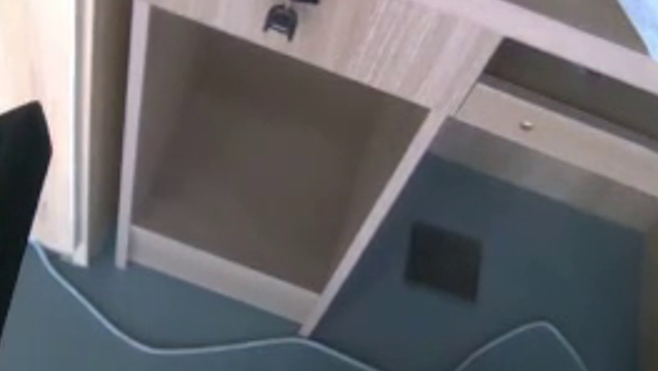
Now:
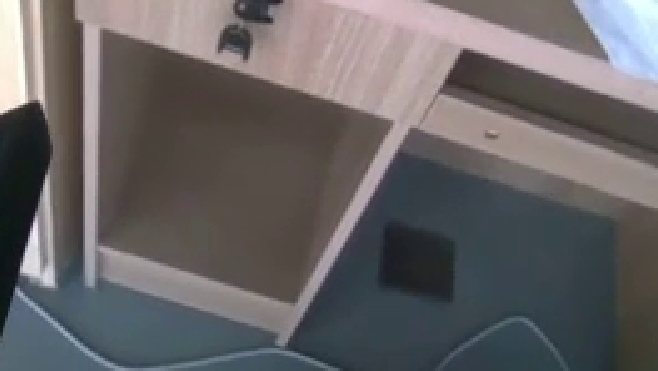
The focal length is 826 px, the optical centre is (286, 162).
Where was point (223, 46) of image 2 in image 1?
[269, 26]
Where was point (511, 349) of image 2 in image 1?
[533, 353]
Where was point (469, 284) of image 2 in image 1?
[494, 287]
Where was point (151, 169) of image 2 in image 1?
[186, 155]
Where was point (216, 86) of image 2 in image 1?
[258, 68]
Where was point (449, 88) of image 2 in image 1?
[486, 78]
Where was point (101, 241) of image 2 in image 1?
[134, 222]
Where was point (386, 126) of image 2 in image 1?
[423, 113]
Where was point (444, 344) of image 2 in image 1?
[466, 344]
